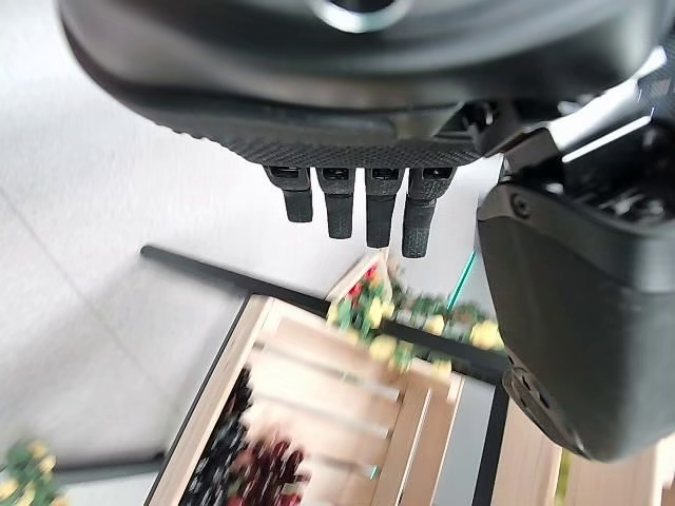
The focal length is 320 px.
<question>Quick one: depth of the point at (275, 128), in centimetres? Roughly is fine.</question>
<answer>It's about 6 cm away.</answer>
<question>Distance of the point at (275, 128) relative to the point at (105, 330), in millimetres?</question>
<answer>Around 719 mm.</answer>
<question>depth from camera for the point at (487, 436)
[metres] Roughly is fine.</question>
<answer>I'd estimate 0.31 m.</answer>
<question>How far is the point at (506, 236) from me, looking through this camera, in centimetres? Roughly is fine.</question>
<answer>Depth: 7 cm.</answer>
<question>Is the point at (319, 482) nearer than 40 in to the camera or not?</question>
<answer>yes</answer>
